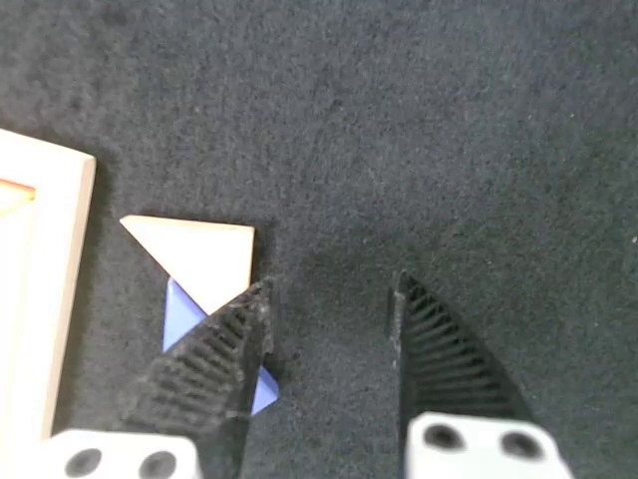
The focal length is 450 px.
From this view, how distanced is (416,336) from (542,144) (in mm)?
69

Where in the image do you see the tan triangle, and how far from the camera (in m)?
(204, 250), 0.126 m

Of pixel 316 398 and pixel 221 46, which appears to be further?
pixel 316 398

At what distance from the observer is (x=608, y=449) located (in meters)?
0.155

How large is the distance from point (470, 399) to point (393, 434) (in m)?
0.076

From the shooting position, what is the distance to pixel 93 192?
12.5 cm

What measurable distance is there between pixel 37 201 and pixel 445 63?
0.371 ft

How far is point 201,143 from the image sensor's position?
123 mm

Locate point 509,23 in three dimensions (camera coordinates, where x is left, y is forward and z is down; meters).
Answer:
(-0.051, 0.119, -0.055)

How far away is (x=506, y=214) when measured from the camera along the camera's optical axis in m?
0.132

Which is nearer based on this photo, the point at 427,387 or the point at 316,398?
the point at 427,387

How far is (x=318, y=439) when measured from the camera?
0.486 ft

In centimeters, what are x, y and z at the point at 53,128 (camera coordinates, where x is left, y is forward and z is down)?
(6.9, 12.0, -2.8)

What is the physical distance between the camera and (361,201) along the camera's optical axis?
129 millimetres

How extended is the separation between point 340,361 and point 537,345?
0.062m

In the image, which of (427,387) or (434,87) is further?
(434,87)

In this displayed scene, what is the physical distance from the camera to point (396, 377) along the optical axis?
143 mm

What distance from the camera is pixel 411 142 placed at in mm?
125
